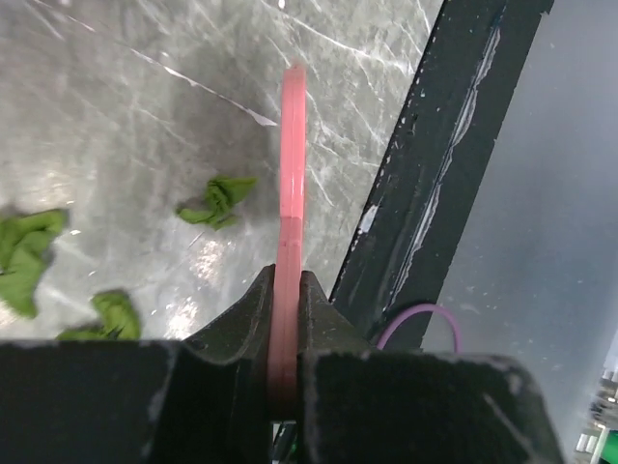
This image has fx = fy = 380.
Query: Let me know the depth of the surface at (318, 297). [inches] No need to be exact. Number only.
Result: 4
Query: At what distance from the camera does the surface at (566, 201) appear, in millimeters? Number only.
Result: 457
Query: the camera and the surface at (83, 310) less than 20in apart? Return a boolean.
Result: true
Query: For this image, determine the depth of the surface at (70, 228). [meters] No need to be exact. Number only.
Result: 0.25
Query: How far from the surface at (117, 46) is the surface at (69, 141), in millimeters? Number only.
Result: 69
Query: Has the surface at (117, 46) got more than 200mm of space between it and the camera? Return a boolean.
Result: true
